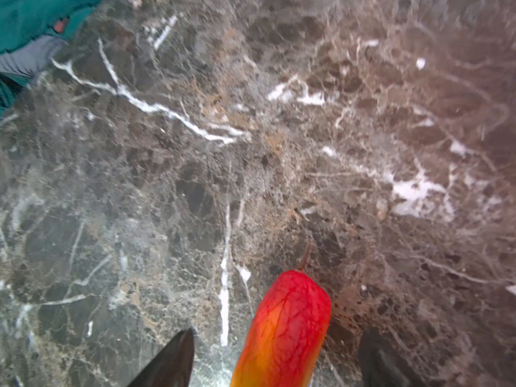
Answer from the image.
- Looking at the wrist camera feed, what's the up/down separation between the slim red-to-orange plastic fruit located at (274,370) and the gripper's pointing line? Measure in centimetres.
- down by 1.4 centimeters
- Estimate depth: the slim red-to-orange plastic fruit. Measure in centimetres.
- about 9.9 centimeters
